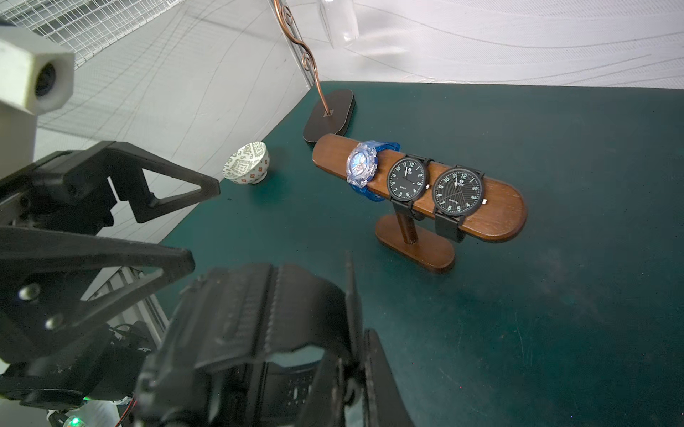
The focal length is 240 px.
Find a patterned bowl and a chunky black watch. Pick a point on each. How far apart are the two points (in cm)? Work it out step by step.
Patterned bowl: pixel (253, 171), depth ~ 54.3 cm
Chunky black watch: pixel (407, 177), depth ~ 22.6 cm
Offset in the image plane ~ 27.8 cm
Depth offset = 54.3 - 22.6 = 31.7 cm
Distance = sqrt(offset in the image plane**2 + depth offset**2) = sqrt(27.8**2 + 31.7**2) = 42.2 cm
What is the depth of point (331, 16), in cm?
46.6
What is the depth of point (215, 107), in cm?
64.5
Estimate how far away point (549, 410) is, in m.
0.222
